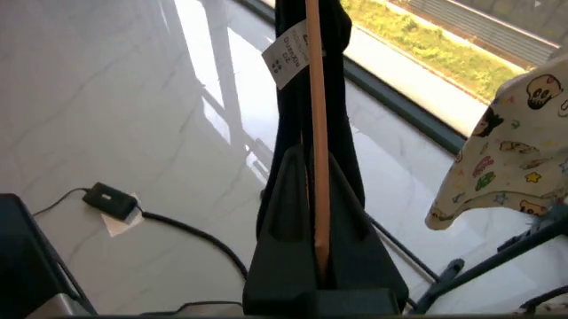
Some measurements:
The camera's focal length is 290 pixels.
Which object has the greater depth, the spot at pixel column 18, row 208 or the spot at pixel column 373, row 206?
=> the spot at pixel column 373, row 206
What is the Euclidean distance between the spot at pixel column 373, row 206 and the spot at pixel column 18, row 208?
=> 82.2 cm
